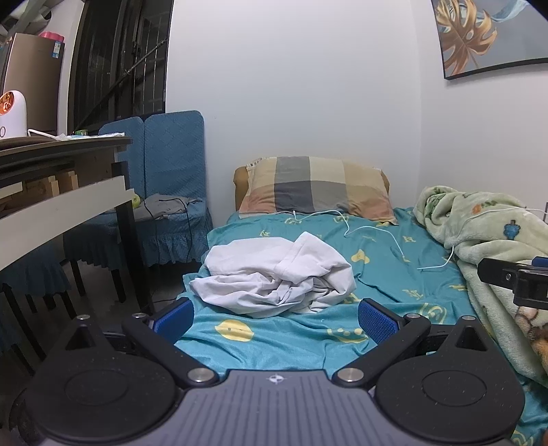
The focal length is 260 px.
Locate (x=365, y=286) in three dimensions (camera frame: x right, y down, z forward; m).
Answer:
(0.202, 0.107, 0.552)

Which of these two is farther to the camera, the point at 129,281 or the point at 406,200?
the point at 406,200

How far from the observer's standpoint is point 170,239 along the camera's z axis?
3.536 feet

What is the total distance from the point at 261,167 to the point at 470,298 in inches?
42.47

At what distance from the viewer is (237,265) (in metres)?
0.53

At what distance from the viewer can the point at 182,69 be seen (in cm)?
120.0

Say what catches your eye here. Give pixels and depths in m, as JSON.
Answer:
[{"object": "white rail", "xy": [64, 211], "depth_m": 0.439}]

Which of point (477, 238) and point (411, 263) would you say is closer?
point (477, 238)

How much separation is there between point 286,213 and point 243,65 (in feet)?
3.02

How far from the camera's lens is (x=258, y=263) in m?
0.51

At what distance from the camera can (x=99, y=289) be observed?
46.82 inches

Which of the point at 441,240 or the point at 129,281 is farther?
the point at 129,281

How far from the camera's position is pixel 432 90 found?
1094 millimetres

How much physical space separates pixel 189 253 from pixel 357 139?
110.2 centimetres

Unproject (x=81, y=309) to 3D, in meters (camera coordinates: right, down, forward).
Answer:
(-1.015, 0.364, 1.002)

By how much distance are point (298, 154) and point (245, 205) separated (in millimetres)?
472

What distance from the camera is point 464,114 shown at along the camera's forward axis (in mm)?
883

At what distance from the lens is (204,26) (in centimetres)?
109.5
